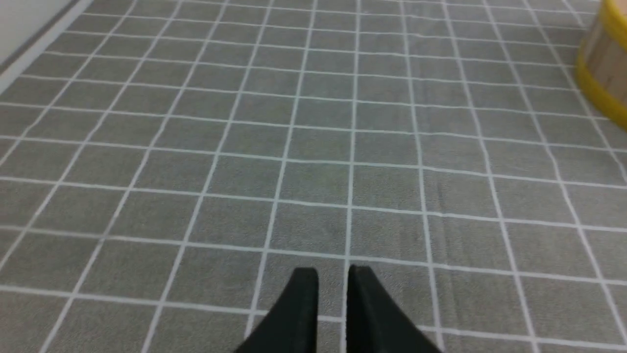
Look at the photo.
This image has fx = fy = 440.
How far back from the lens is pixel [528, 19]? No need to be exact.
I'd estimate 49 cm.

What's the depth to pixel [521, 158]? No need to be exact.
Maybe 33 cm.

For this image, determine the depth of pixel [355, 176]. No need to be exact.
I'd say 31 cm.

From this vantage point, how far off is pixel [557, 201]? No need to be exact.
Estimated at 30 cm.

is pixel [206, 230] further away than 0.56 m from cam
no

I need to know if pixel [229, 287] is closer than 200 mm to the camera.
no

